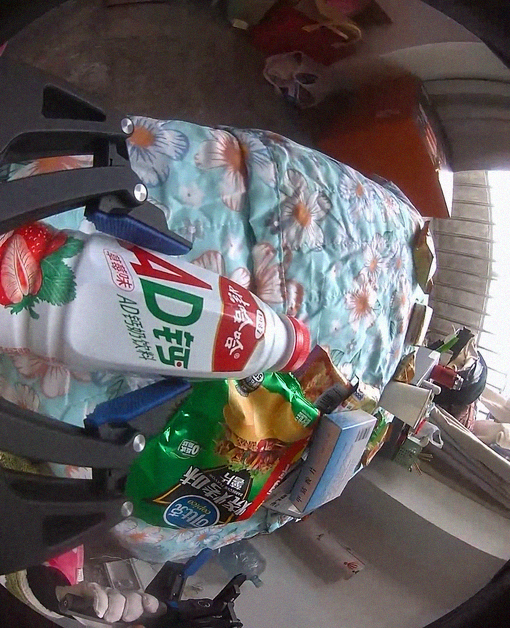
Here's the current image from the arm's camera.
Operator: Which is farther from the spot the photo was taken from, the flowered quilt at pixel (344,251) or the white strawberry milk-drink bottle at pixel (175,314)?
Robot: the flowered quilt
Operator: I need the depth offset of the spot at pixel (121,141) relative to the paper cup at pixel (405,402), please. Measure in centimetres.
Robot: -24cm
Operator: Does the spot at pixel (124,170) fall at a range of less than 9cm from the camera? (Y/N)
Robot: Y
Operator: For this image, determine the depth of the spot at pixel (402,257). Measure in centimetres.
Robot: 27cm
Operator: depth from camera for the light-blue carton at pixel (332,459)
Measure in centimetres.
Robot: 20cm
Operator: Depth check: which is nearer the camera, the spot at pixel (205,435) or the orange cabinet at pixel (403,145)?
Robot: the spot at pixel (205,435)
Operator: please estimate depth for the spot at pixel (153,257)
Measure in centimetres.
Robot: 9cm
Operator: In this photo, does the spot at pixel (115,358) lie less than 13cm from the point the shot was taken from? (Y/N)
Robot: Y
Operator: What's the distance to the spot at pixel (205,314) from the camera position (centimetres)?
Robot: 9cm
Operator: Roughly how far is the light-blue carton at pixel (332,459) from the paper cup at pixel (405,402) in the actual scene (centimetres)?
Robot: 19cm
